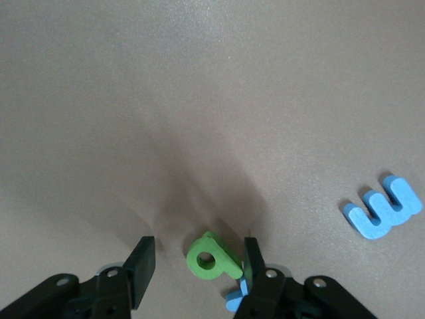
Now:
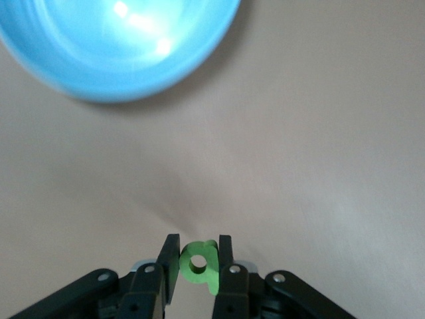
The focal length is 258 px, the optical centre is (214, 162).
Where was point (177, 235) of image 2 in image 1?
on the gripper
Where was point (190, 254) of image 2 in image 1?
moved
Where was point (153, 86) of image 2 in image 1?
out of view
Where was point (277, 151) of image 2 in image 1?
out of view
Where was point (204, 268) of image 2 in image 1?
moved
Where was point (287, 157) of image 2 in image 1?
out of view
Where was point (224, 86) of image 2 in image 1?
out of view
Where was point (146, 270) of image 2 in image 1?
on the gripper
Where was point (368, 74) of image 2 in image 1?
out of view
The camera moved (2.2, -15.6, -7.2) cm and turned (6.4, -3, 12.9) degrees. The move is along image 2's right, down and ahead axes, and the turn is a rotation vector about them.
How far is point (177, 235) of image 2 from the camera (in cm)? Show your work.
Match in image 1: it moves with the camera, so can't triangulate
Depth ≈ 16.2 cm
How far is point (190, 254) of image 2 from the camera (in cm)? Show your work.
Match in image 1: it moved, so can't triangulate
Depth ≈ 15.0 cm
